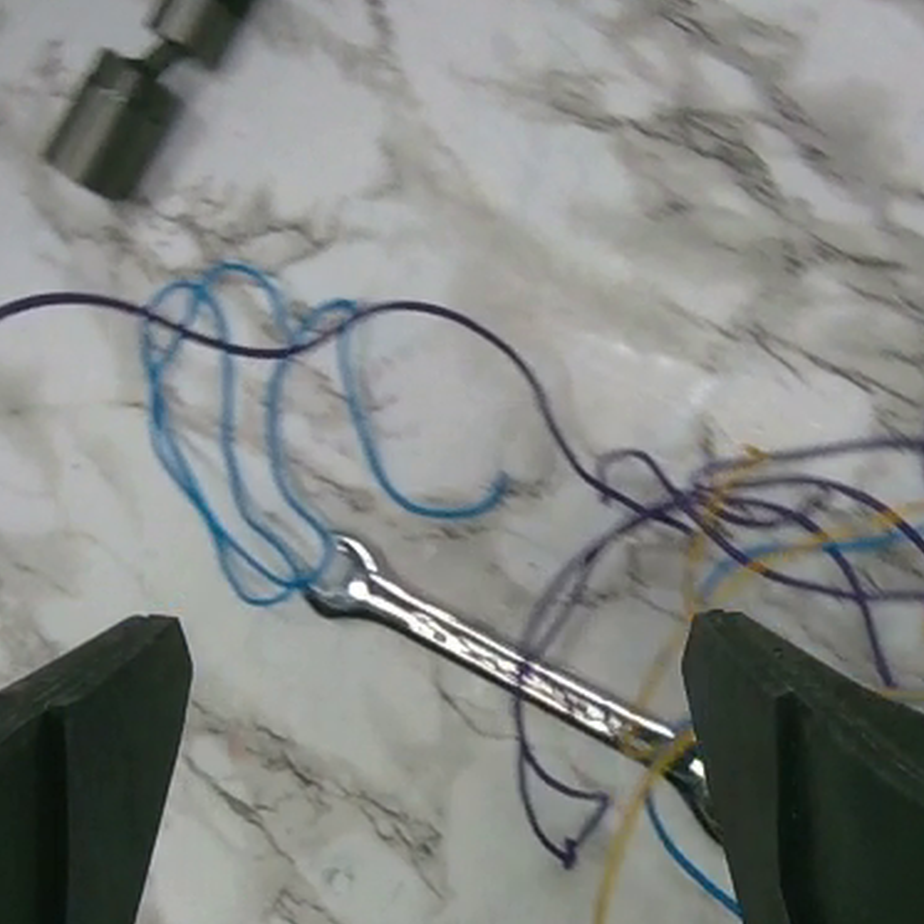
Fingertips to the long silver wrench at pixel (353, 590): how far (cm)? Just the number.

13.0

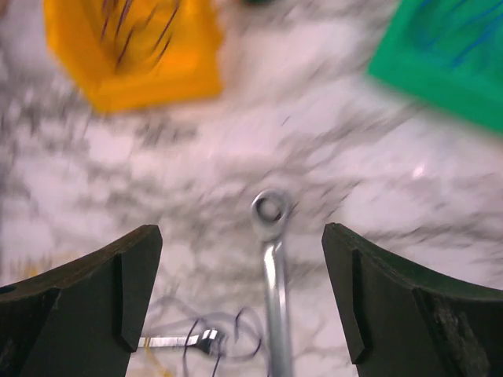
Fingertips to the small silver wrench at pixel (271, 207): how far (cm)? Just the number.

12.9

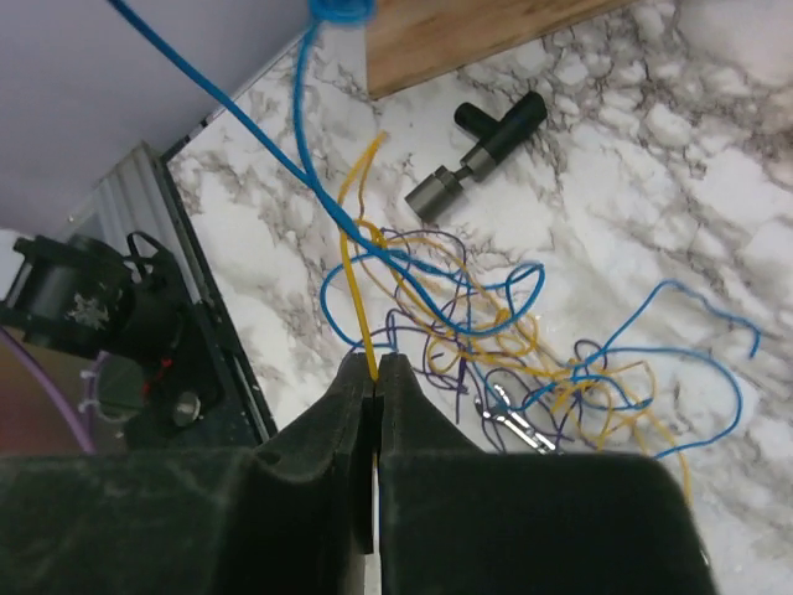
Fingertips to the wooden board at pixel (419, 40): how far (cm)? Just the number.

40.6

